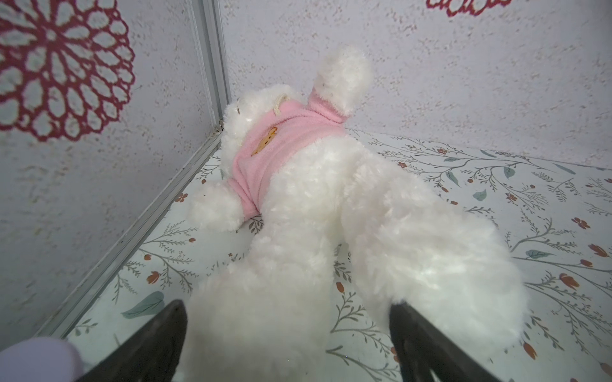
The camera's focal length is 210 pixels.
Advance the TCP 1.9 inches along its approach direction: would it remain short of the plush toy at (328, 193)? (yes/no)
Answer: Yes
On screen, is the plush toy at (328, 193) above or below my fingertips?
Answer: In the shot, the plush toy at (328, 193) is above the fingertips.
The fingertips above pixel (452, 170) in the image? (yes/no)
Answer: No.
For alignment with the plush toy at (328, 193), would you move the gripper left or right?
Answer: Right for the plush toy at (328, 193).
